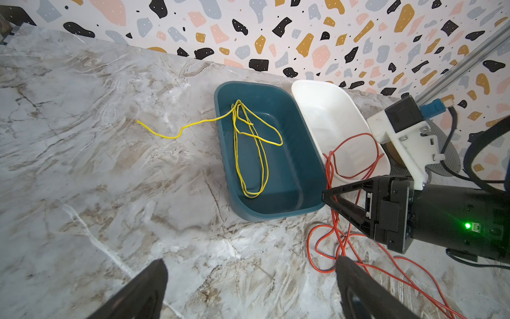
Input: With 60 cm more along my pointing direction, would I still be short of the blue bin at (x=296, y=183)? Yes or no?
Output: no
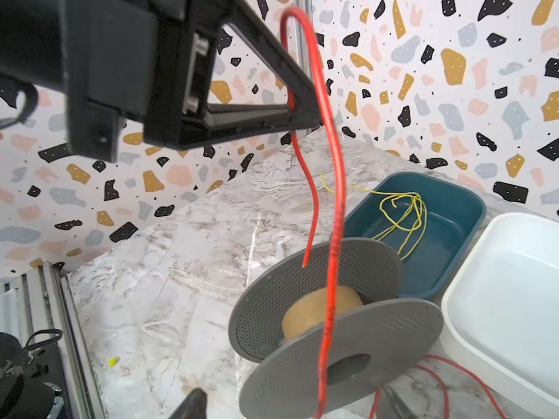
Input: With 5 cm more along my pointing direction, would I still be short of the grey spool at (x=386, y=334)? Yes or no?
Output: yes
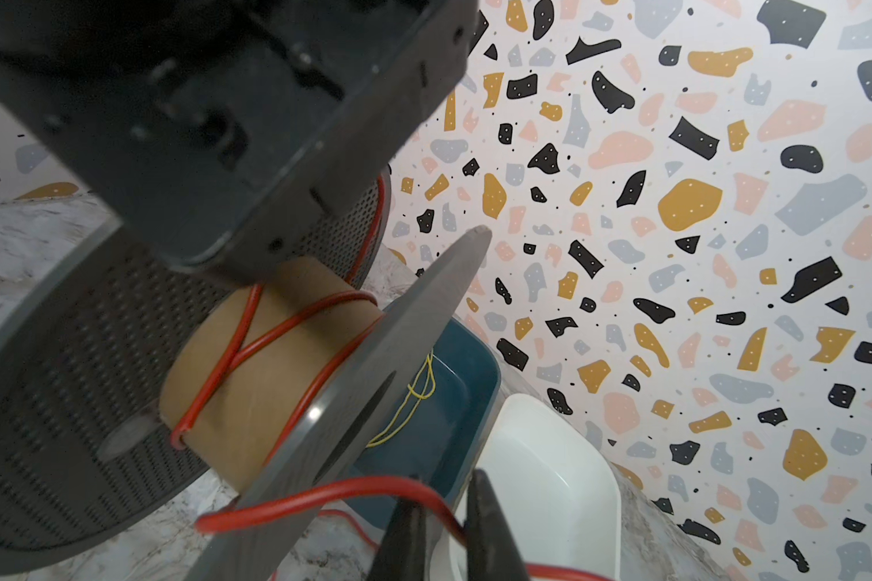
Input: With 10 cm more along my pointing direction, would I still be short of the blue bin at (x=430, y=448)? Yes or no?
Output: yes
